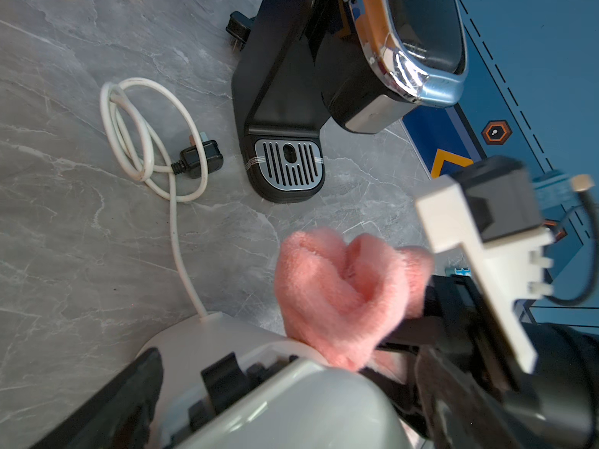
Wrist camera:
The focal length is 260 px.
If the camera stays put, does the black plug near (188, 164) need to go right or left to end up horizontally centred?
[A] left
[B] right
B
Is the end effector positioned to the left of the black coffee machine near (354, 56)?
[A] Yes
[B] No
A
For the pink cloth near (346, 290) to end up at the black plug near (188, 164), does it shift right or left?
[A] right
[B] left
B
